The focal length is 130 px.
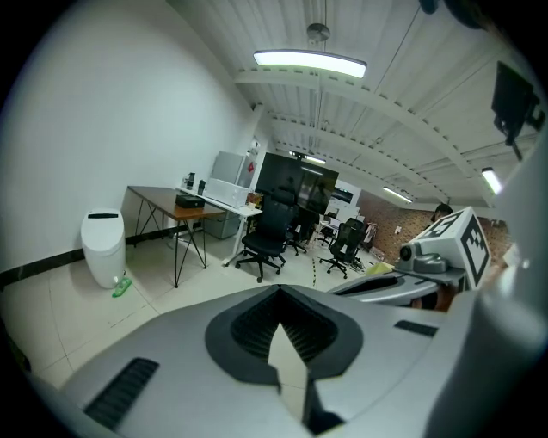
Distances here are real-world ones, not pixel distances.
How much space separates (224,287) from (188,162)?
1741mm

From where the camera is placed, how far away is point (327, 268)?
244.6 centimetres

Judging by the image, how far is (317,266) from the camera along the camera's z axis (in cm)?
244.5

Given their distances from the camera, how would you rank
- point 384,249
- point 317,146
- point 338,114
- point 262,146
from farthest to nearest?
point 384,249 → point 317,146 → point 262,146 → point 338,114

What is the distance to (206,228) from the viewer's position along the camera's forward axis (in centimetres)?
222.1

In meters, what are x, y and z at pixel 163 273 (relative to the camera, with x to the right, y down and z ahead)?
(-1.131, 0.551, 1.054)

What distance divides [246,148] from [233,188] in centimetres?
155.9

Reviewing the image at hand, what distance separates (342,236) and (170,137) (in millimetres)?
3041

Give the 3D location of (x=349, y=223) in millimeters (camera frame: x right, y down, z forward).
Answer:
(1381, 76, 2181)

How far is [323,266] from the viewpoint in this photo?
8.295ft

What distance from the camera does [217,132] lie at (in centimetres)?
183.9

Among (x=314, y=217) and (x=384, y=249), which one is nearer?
(x=314, y=217)

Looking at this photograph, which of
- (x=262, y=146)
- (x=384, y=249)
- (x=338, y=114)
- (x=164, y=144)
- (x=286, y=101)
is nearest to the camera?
(x=164, y=144)

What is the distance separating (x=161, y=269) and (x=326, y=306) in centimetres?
164.7

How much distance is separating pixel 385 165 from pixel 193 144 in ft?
13.267

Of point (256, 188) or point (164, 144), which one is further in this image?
point (256, 188)

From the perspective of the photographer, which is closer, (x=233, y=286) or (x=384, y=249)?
(x=233, y=286)

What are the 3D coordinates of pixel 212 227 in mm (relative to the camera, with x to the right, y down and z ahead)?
(-1091, 150, 2180)

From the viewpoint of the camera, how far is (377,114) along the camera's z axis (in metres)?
1.423

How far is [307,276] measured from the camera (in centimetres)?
198.4

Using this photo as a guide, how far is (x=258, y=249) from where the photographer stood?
4.839 feet

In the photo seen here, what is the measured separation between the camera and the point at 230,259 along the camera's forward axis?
165.7 cm

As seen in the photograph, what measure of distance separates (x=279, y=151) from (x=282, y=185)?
336.3cm
